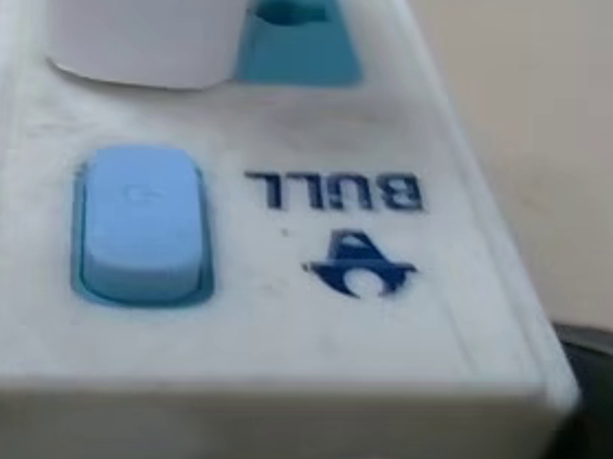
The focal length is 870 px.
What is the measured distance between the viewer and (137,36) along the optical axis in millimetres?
89

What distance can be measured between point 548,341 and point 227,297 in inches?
1.10

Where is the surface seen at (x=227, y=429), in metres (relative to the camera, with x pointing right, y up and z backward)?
(-0.006, -0.016, -0.070)

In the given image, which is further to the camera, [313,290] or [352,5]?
[352,5]

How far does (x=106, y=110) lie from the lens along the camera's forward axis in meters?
0.09

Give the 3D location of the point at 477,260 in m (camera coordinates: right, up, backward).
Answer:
(0.015, -0.003, -0.084)

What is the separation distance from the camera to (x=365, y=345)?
0.07 metres

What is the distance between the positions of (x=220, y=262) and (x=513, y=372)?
2.6cm

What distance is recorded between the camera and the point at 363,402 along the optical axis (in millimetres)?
71

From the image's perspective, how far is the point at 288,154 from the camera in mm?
89

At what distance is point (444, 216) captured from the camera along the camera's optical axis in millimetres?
87

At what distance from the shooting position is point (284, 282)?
0.08 metres

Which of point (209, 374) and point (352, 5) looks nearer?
point (209, 374)

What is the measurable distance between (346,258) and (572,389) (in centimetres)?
2.2

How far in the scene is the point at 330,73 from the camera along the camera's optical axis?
0.326ft

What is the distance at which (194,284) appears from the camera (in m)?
0.07

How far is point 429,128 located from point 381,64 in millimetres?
11

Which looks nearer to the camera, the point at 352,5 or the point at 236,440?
the point at 236,440

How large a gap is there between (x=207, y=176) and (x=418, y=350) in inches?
1.03

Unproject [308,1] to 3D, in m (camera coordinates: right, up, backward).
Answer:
(0.000, 0.028, -0.110)
